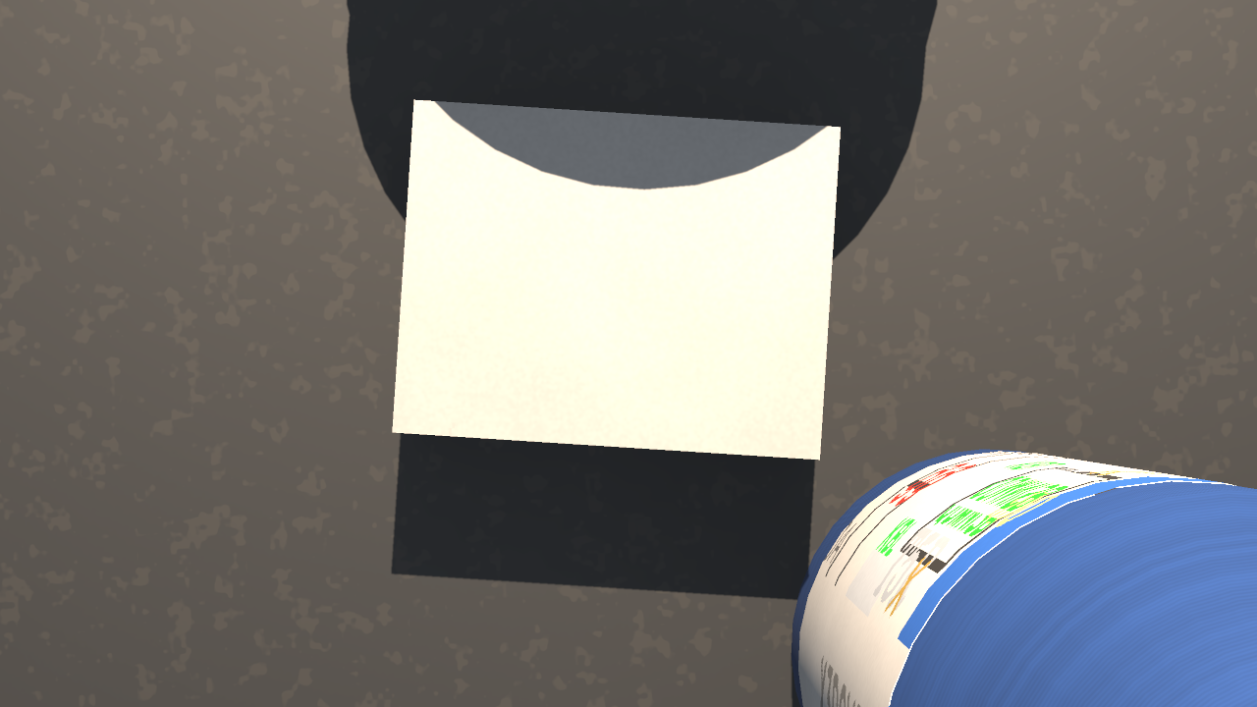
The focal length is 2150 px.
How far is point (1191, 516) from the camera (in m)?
0.192
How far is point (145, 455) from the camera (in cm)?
32.9
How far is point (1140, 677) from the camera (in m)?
0.175
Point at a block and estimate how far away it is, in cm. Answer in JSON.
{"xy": [616, 280], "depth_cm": 30.1}
